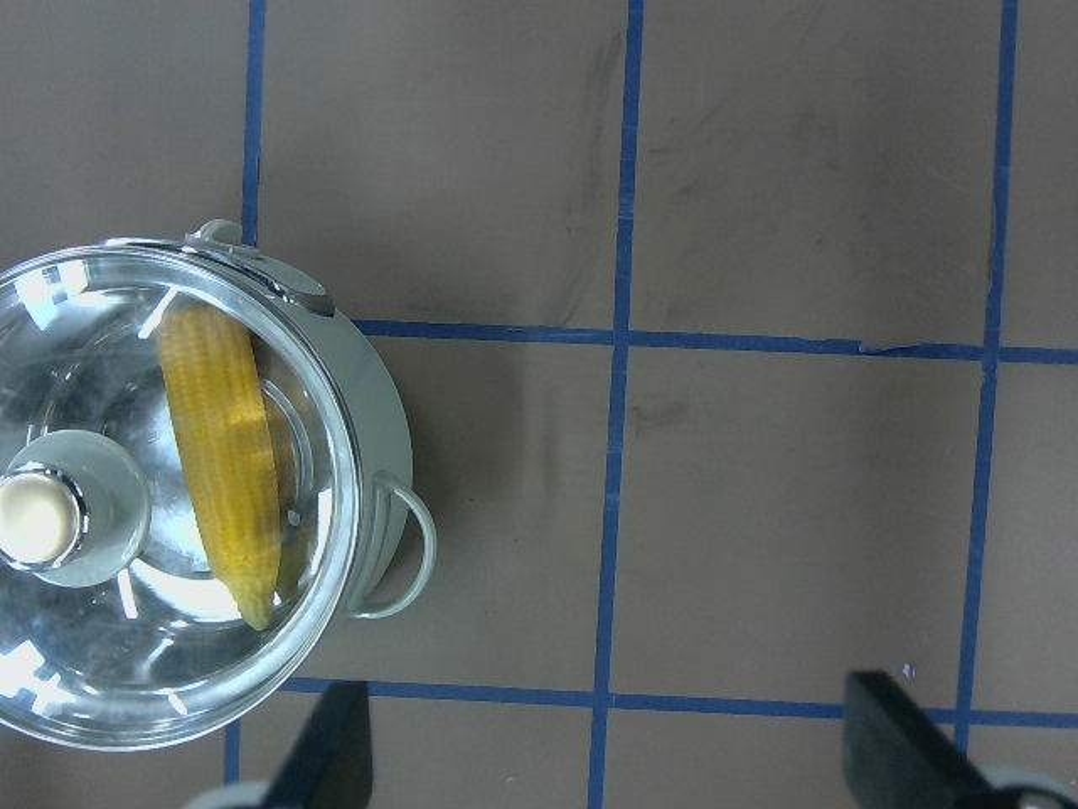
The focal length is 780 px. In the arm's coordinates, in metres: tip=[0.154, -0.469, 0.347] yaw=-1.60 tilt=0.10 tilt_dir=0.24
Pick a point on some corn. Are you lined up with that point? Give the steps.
Corn: at (226, 455)
Spot straight below the gripper: (578, 495)
Offset right in the picture ≈ -0.189 m
Offset up in the picture ≈ 0.035 m
Picture right, in the arm's axes = (cos(yaw), sin(yaw)) = (cos(-1.60), sin(-1.60)) = (-0.029, -1.000)
Picture up, in the arm's axes = (-sin(yaw), cos(yaw)) = (1.000, -0.029)
Move = offset right × picture right + offset up × picture up = -0.189 × (-0.029, -1.000) + 0.035 × (1.000, -0.029) = (0.040, 0.188) m
New position = tip + move = (0.154, -0.469) + (0.040, 0.188) = (0.194, -0.281) m
Length of the move = √(0.040² + 0.188²) = 0.192 m
Lined up (within 0.02 m)? 0.192 ≥ 0.02, so no
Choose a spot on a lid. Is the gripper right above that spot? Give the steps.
Lid: at (101, 658)
Spot straight below the gripper: (578, 495)
Offset right in the picture ≈ -0.260 m
Offset up in the picture ≈ -0.073 m
Picture right, in the arm's axes = (cos(yaw), sin(yaw)) = (cos(-1.60), sin(-1.60)) = (-0.029, -1.000)
Picture up, in the arm's axes = (-sin(yaw), cos(yaw)) = (1.000, -0.029)
Move = offset right × picture right + offset up × picture up = -0.260 × (-0.029, -1.000) + (-0.073) × (1.000, -0.029) = (-0.065, 0.262) m
New position = tip + move = (0.154, -0.469) + (-0.065, 0.262) = (0.089, -0.207) m
Length of the move = √((-0.065)² + 0.262²) = 0.270 m
Lined up (within 0.02 m)? 0.270 ≥ 0.02, so no
